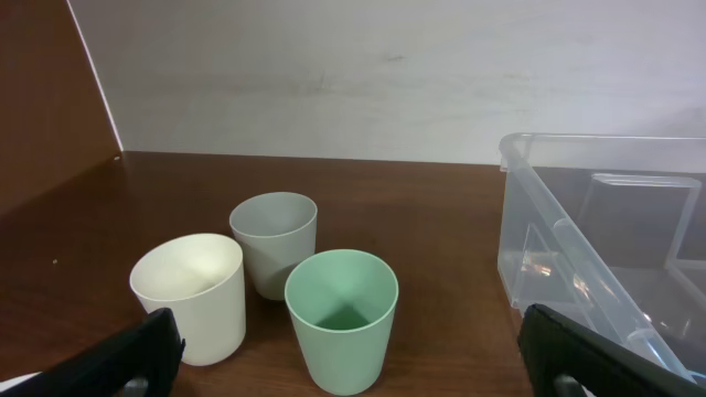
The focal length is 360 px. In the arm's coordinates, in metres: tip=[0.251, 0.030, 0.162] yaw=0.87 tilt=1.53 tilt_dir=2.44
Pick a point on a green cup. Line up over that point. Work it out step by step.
Green cup: at (342, 290)
Going straight down, the gripper lands: below the image
Gap right in the image: about -0.010 m
Gap up in the image: about 0.150 m
Image right, in the arm's axes = (cos(yaw), sin(yaw)) = (cos(0.87), sin(0.87)) = (0.645, 0.764)
Image up, in the arm's axes = (-sin(yaw), cos(yaw)) = (-0.764, 0.645)
Move = gap right * image right + gap up * image up = -0.010 * (0.645, 0.764) + 0.150 * (-0.764, 0.645) = (-0.121, 0.089) m
New position = tip + move = (0.251, 0.030) + (-0.121, 0.089) = (0.130, 0.119) m
Length of the move = sqrt((-0.121)^2 + 0.089^2) = 0.150 m
Already lined up (within 0.02 m)? 0.150 >= 0.02, so no
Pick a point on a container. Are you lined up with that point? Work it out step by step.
Container: at (638, 233)
Going straight down, the gripper lands: below the image
Gap right in the image: about 0.282 m
Gap up in the image: about 0.226 m
Image right, in the arm's axes = (cos(yaw), sin(yaw)) = (cos(0.87), sin(0.87)) = (0.645, 0.764)
Image up, in the arm's axes = (-sin(yaw), cos(yaw)) = (-0.764, 0.645)
Move = gap right * image right + gap up * image up = 0.282 * (0.645, 0.764) + 0.226 * (-0.764, 0.645) = (0.009, 0.361) m
New position = tip + move = (0.251, 0.030) + (0.009, 0.361) = (0.260, 0.391) m
Length of the move = sqrt(0.009^2 + 0.361^2) = 0.361 m
Lined up (within 0.02 m)? 0.361 >= 0.02, so no
